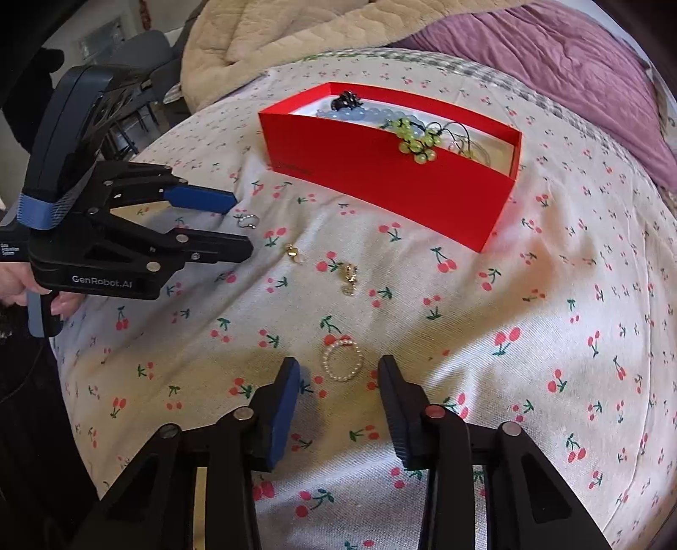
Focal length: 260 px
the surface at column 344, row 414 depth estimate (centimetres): 10
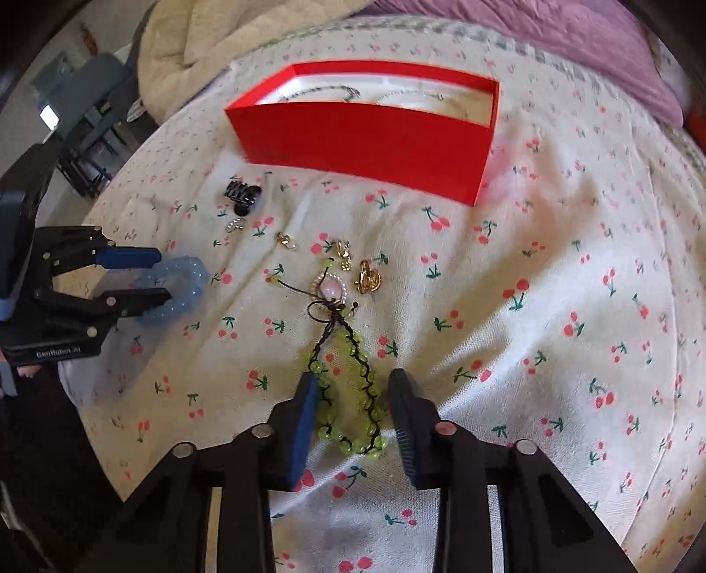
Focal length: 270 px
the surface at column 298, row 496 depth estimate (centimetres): 9
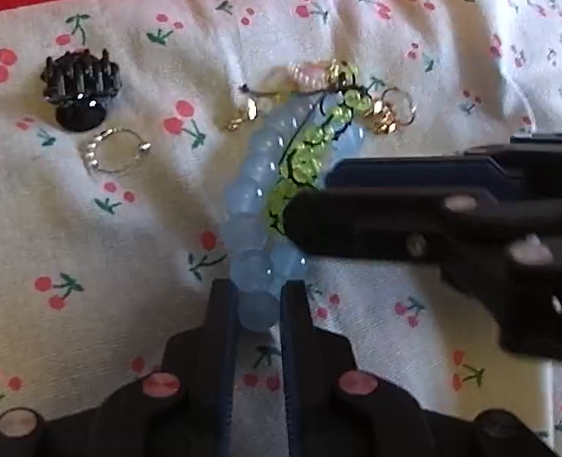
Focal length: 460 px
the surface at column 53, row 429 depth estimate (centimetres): 7
